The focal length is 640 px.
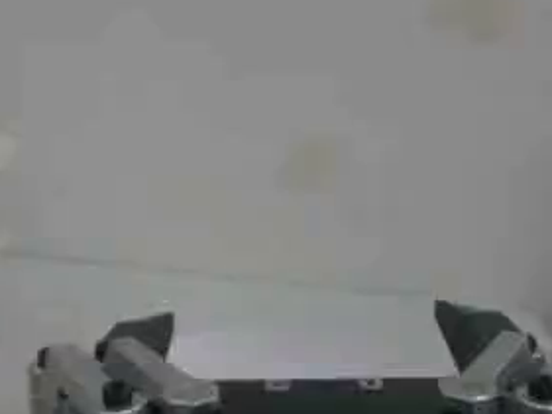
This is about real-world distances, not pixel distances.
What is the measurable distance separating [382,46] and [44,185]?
0.393 metres

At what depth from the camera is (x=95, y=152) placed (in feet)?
2.265

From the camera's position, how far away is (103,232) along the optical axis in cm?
71.5

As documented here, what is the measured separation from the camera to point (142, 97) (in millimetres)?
674

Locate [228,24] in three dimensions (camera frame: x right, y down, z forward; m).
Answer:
(-0.049, -0.188, 0.651)

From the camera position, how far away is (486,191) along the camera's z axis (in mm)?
696

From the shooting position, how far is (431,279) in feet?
2.375

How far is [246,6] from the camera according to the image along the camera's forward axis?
64.6cm

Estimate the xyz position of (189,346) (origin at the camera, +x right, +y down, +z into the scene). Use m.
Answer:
(-0.070, 0.112, 0.528)

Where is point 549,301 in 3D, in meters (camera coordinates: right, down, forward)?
(0.309, 0.106, 0.730)

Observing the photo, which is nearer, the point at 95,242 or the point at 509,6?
the point at 509,6

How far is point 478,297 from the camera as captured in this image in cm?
72.8

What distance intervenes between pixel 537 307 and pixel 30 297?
21.55 inches

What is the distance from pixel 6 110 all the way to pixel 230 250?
11.24 inches

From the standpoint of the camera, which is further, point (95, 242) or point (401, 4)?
point (95, 242)

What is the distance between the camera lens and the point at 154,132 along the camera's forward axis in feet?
2.243

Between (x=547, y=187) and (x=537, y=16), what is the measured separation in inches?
7.19

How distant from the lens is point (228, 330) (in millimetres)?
609

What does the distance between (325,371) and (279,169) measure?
0.233 metres

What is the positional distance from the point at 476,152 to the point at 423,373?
9.90 inches

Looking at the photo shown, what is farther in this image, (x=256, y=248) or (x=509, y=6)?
(x=256, y=248)
